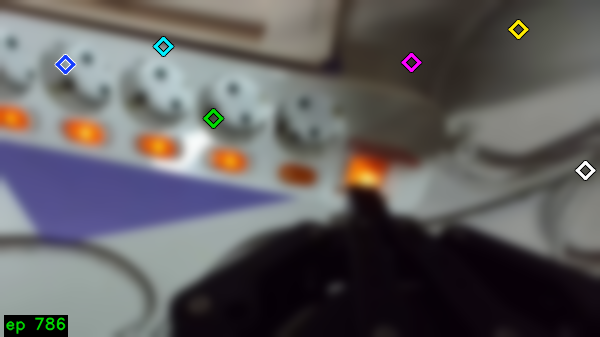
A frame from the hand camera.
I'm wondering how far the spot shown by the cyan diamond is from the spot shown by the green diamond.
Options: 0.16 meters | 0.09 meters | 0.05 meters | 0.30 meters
0.05 meters
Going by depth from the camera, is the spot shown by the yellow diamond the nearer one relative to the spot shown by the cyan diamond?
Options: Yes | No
No
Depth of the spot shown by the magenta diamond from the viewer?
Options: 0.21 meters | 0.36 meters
0.21 meters
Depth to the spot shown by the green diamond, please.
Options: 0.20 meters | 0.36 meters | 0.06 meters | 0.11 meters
0.20 meters
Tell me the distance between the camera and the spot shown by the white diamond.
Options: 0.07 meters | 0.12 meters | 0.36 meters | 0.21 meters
0.21 meters
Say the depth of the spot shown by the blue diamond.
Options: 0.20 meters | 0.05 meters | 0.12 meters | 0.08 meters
0.20 meters
